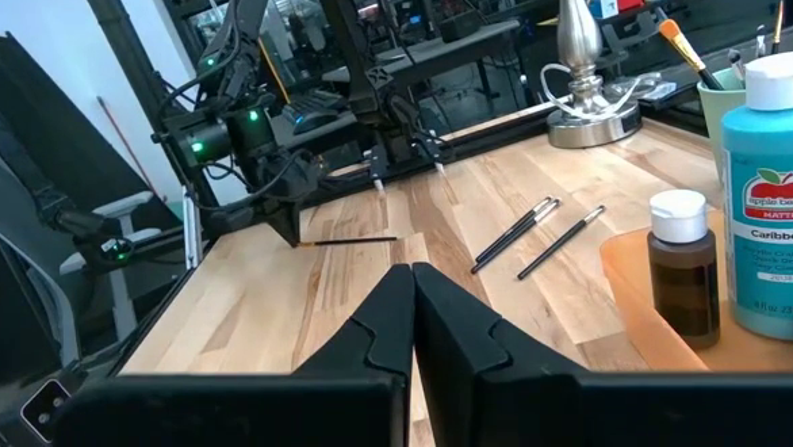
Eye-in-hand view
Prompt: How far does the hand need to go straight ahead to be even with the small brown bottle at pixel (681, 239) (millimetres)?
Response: 128 mm

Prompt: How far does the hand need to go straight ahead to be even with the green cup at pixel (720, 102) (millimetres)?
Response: 273 mm

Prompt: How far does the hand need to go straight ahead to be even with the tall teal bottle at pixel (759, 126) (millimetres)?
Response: 123 mm

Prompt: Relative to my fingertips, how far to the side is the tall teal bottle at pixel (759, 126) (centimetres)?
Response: right: 18.2 cm

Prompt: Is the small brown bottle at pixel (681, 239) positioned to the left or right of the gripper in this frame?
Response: right

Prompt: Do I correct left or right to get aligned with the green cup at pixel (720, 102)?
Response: right

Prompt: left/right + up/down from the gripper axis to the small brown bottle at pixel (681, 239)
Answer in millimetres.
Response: right: 162 mm; down: 50 mm

